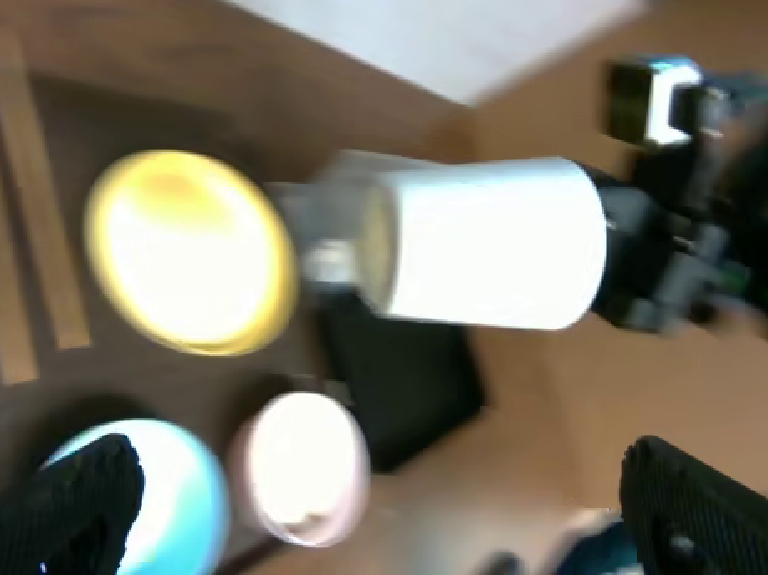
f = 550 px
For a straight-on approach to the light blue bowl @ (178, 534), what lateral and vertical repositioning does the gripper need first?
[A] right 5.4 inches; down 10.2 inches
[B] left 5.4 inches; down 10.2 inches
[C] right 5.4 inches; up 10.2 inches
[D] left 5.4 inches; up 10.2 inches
[B] left 5.4 inches; down 10.2 inches
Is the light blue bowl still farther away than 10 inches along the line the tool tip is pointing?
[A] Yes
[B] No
[B] No
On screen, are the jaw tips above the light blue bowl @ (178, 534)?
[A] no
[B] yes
[B] yes
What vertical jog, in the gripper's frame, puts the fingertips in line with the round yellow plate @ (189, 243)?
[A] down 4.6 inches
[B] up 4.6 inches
[A] down 4.6 inches
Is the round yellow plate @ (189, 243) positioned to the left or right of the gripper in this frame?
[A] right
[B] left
[B] left
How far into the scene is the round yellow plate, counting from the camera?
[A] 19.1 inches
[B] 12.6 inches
[A] 19.1 inches
